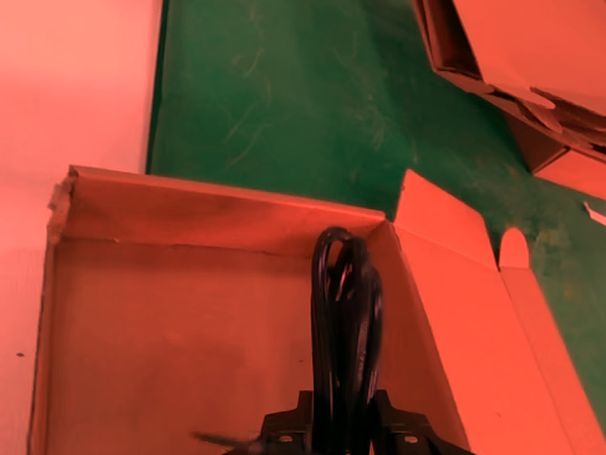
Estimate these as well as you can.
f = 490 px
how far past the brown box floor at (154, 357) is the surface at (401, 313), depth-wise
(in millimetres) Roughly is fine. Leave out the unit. 45
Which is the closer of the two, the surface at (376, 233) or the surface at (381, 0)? surface at (376, 233)
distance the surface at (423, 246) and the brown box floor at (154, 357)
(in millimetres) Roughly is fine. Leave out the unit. 177
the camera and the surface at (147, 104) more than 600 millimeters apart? Nope
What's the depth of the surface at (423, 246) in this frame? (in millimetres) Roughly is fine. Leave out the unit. 316
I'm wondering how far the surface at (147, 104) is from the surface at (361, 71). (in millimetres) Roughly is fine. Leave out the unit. 221
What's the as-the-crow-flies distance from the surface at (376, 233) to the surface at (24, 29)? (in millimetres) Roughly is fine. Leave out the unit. 260
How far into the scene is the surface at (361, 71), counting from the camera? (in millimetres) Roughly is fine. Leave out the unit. 472
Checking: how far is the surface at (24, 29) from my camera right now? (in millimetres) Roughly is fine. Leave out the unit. 321
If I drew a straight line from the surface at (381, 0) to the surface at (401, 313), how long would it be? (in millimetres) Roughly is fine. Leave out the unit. 441
